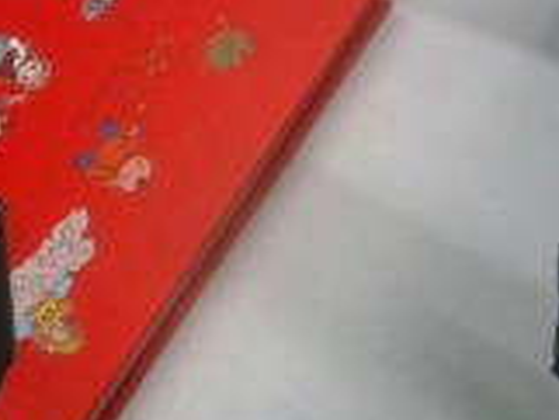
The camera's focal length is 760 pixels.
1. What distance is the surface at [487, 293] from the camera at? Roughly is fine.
roughly 15 centimetres
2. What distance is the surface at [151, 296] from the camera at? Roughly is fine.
roughly 16 centimetres
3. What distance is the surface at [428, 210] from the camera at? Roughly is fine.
roughly 16 centimetres
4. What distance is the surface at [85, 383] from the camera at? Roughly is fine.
roughly 15 centimetres
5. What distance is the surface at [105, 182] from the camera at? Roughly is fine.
roughly 17 centimetres
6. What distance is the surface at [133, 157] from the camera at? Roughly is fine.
roughly 17 centimetres
